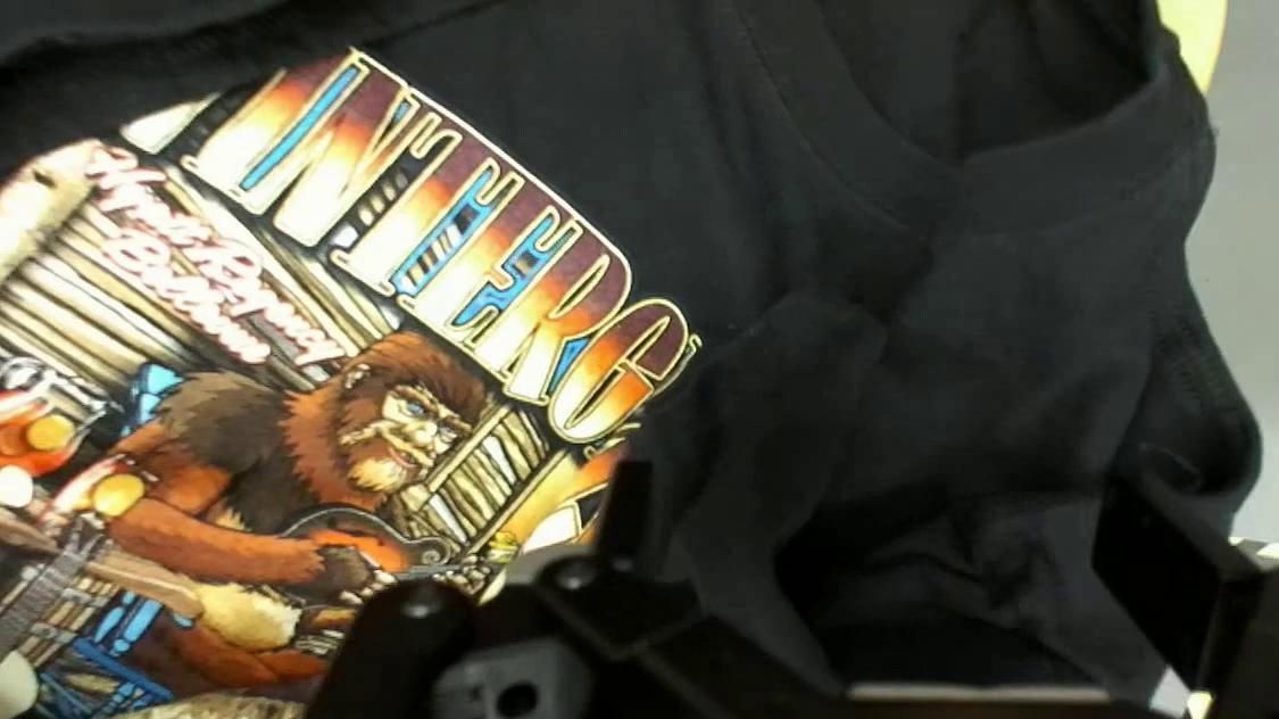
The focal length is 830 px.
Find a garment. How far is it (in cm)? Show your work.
Pixel: (836, 212)
Edge pixels: (66, 382), (1200, 322)
Size in the image = √((1200 - 66)² + (382 - 322)²) = 1136 px
Physical size ≈ 32.5 cm
Distance from the camera = focal length × physical size / size in the image = 830 × 32.5 / 1136 = 23.7 cm
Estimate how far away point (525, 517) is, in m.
0.261
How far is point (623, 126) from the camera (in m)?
0.227
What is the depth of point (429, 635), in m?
0.100
